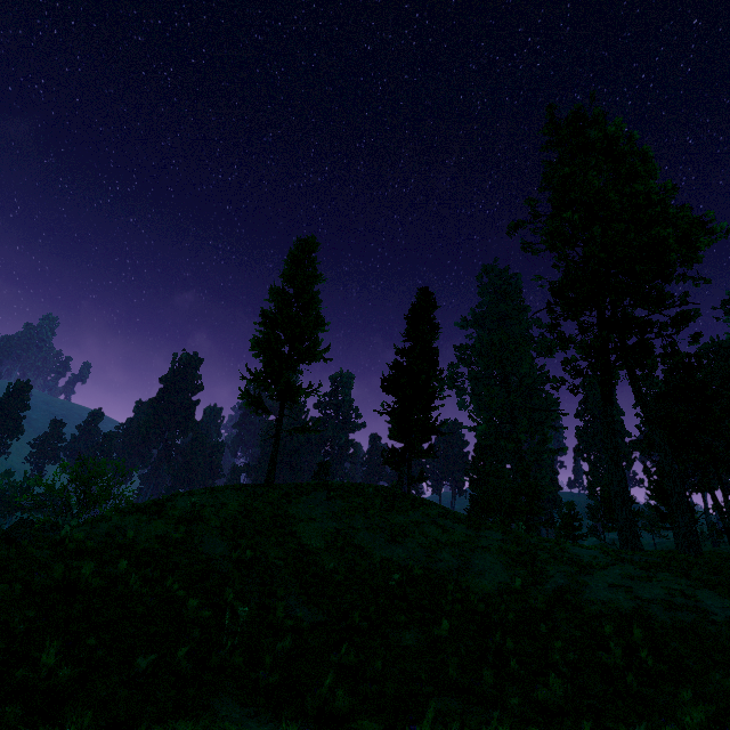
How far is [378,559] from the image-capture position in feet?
43.4

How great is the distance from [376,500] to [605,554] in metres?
10.5

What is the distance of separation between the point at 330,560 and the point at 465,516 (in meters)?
10.3

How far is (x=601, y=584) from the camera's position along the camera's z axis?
12.6 meters

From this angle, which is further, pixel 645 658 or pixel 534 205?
pixel 534 205

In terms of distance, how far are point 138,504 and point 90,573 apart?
8467 mm

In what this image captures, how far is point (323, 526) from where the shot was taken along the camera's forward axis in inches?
591

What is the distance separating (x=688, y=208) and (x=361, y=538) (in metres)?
36.6

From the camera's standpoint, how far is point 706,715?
567cm

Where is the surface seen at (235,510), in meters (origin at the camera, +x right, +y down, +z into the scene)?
(-5.24, 5.89, 14.77)

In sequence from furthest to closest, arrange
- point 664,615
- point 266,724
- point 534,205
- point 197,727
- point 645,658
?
1. point 534,205
2. point 664,615
3. point 645,658
4. point 266,724
5. point 197,727

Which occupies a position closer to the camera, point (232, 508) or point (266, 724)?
point (266, 724)

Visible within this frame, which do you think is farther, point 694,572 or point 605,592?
point 694,572

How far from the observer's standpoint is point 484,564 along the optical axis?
1405 centimetres

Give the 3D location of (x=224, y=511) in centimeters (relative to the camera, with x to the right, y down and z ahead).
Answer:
(-565, 588, 1463)

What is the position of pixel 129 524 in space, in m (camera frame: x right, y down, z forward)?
(-8.14, 5.50, 12.61)

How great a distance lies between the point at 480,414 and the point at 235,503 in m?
70.2

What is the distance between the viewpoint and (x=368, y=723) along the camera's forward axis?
15.6 ft

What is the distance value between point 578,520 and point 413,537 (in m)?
19.1

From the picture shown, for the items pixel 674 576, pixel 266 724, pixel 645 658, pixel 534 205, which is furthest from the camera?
pixel 534 205

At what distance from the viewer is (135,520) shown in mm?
12906

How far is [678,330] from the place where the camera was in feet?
87.1

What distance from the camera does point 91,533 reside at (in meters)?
11.8
